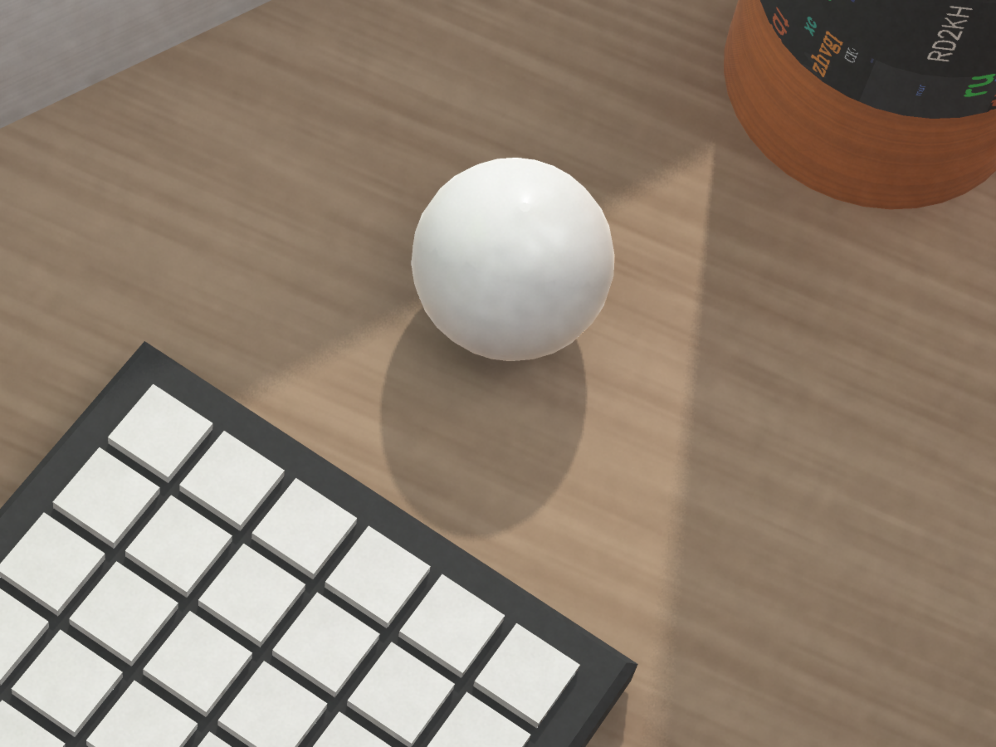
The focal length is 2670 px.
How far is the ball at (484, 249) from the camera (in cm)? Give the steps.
True span ≈ 4.4 cm
Endpoints: (416, 227), (608, 291)
Span in the image = sqrt((608 - 416)^2 + (291 - 227)^2) = 202 px
Depth = focal length * true span / span in the image = 2670 * 4.4 / 202 = 58.2 cm
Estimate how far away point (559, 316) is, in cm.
58.1
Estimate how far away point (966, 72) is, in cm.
59.0
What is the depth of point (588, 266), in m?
0.581
